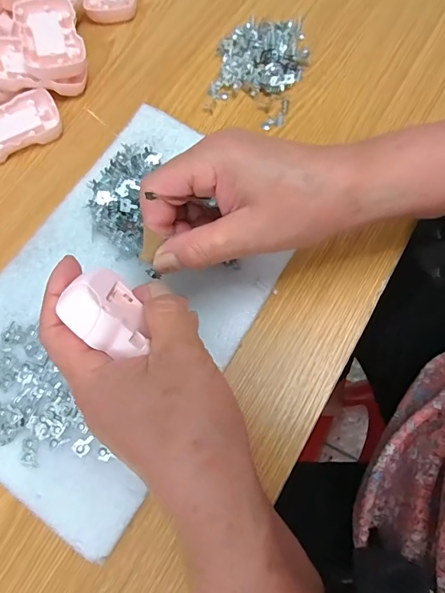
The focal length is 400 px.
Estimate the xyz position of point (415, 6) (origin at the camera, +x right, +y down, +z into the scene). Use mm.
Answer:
(195, -295, 423)

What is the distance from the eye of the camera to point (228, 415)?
0.590ft

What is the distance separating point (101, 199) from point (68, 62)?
0.499 ft

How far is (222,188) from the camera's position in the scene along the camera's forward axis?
0.700ft

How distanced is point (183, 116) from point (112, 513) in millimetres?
327

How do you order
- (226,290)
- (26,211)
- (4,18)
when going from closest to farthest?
(226,290) → (26,211) → (4,18)

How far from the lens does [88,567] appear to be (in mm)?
242

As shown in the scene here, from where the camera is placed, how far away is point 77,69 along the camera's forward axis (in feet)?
1.202

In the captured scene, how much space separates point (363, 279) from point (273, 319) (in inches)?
2.98

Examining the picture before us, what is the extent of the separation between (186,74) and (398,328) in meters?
0.347

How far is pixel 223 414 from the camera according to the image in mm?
178

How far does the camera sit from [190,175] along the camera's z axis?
212 millimetres

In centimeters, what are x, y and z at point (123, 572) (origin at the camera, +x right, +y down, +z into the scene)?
(-6.1, 16.9, 24.1)

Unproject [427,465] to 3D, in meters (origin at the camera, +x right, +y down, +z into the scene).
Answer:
(0.148, 0.123, 0.298)

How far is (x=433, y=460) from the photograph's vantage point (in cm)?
29.8

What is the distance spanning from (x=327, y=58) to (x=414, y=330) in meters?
0.291

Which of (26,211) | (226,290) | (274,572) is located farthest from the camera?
(26,211)

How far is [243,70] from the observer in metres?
0.380

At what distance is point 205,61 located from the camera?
0.403 meters

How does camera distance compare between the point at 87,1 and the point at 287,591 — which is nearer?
the point at 287,591

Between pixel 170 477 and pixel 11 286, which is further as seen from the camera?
pixel 11 286

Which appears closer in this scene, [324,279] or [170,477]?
[170,477]

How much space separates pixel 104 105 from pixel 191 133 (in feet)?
0.329
